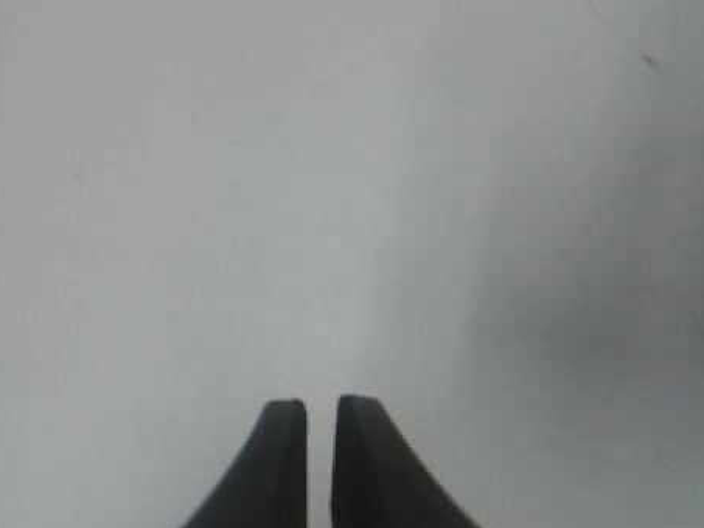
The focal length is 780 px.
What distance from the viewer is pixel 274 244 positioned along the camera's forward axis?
0.212m

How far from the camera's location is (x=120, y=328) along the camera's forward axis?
22.9 centimetres

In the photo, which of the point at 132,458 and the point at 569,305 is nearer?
the point at 569,305

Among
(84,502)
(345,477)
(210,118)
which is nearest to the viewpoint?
(345,477)

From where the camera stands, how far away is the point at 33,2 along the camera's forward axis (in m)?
0.225

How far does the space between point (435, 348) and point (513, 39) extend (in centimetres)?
8.0

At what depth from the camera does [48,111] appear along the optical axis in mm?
228

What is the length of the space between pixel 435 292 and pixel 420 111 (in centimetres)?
4.7

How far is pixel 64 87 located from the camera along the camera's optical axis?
0.226 metres

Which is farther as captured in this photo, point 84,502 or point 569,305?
point 84,502

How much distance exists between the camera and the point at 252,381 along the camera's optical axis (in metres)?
0.218

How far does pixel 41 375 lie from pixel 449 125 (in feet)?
0.480

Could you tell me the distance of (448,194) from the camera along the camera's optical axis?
0.199 meters

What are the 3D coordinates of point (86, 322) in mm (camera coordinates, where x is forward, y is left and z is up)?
(233, 81, -18)

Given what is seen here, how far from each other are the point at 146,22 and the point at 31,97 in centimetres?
4.4

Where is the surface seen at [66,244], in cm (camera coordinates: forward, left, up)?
(23.2, 8.7, 0.6)

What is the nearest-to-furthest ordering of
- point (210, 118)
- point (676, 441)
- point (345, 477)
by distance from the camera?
point (345, 477) → point (676, 441) → point (210, 118)

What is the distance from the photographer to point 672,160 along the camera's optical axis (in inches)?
7.29

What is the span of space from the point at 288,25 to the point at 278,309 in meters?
0.077

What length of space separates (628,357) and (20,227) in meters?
0.177

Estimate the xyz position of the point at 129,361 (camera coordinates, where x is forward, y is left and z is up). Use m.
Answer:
(0.230, 0.066, -0.029)

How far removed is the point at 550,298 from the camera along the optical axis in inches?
7.67

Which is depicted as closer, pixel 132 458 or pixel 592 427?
pixel 592 427
